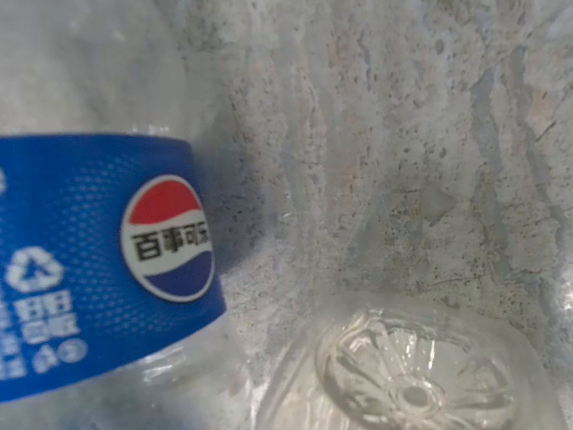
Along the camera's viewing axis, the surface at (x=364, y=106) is 99 millimeters out.
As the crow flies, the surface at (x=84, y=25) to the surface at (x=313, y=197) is 78 millimeters.
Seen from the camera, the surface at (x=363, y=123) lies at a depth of 100 millimeters.
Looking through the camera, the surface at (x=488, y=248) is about 91 millimeters away.
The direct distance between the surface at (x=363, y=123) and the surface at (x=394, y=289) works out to 44 millimeters.
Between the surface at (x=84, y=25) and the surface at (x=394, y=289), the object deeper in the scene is the surface at (x=84, y=25).
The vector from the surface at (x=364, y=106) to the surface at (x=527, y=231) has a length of 53 millimeters.
